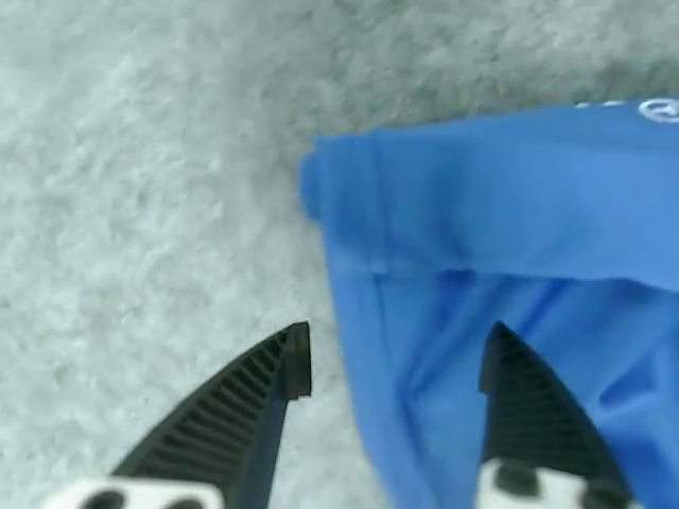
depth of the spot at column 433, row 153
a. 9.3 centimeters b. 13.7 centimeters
b
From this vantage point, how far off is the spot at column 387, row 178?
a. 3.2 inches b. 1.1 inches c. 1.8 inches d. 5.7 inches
d
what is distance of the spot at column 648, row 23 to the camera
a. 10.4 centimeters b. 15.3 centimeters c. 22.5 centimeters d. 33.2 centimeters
b
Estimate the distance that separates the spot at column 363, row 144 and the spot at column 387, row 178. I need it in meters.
0.013 meters.
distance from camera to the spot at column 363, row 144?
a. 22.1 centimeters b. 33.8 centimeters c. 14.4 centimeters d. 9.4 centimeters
c
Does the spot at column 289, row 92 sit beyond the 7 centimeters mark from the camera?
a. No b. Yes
b
